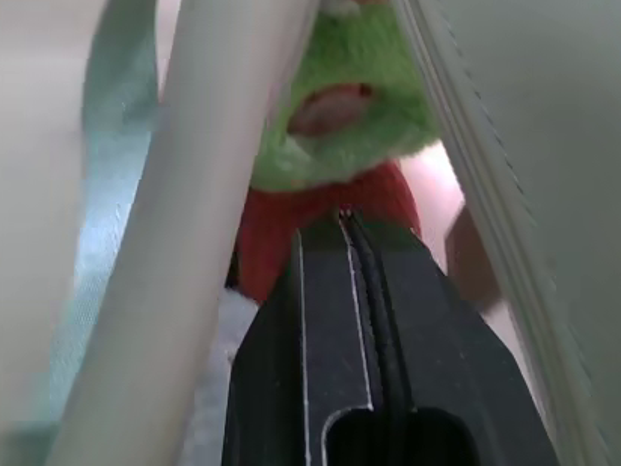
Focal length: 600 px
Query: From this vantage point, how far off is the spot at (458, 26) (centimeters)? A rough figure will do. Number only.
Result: 9
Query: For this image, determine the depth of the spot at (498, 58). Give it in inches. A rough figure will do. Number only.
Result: 3
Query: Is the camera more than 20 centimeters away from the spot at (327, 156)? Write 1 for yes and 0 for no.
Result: 0
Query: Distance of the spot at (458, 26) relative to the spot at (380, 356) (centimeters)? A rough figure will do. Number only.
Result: 6
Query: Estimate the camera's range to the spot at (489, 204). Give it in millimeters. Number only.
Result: 87
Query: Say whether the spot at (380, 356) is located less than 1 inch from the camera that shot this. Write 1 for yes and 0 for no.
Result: 0
